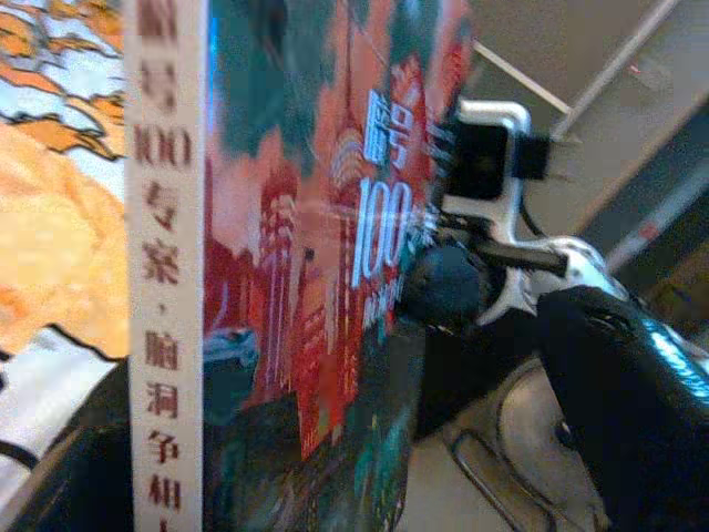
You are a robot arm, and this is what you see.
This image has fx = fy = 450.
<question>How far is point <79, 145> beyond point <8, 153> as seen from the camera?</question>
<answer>110 mm behind.</answer>
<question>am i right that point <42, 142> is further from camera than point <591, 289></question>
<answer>Yes</answer>
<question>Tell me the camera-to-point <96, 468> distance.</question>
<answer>Maybe 62 mm.</answer>
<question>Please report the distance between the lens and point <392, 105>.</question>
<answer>117 mm from the camera.</answer>
